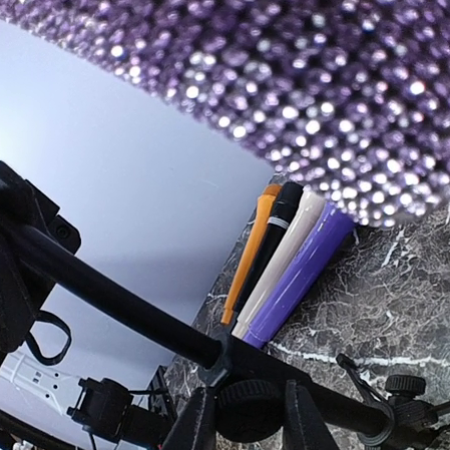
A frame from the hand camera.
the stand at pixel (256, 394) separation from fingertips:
0.7 centimeters
